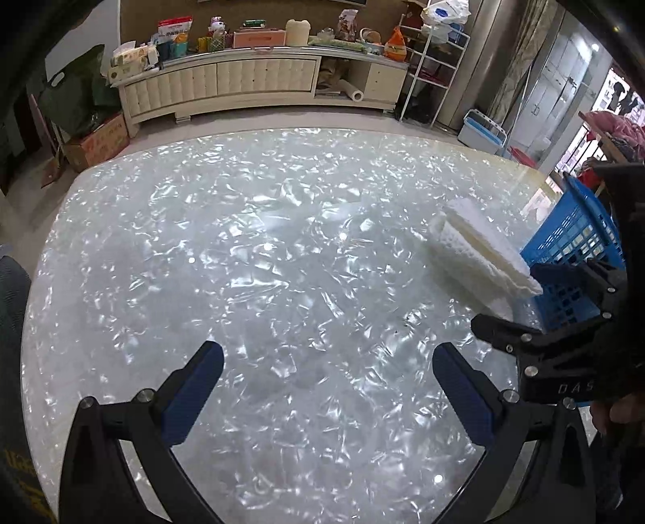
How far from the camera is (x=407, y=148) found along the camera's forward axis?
1.089 feet

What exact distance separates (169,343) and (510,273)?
273 mm

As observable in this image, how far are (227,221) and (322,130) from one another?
209 millimetres

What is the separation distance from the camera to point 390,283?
0.198 metres

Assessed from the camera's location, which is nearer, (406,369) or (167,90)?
(406,369)

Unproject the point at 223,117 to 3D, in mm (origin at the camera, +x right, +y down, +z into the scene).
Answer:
(-564, -851, 1090)

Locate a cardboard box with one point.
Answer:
[97, 141]

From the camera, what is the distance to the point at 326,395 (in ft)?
0.475

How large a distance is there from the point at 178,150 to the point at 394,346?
329 mm

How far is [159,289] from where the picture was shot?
160 mm

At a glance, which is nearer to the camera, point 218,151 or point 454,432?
point 454,432

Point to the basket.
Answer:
(573, 242)

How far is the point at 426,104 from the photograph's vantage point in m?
1.462

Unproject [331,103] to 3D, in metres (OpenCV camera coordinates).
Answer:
(0.037, -1.037, 1.277)

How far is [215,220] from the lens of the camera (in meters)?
0.202

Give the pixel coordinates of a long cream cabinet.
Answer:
(222, 81)

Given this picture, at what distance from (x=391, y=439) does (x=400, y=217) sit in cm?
20.2

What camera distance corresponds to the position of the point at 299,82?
109.7cm

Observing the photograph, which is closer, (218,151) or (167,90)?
(218,151)

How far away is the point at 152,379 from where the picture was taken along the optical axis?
0.412ft

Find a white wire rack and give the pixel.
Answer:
(435, 61)
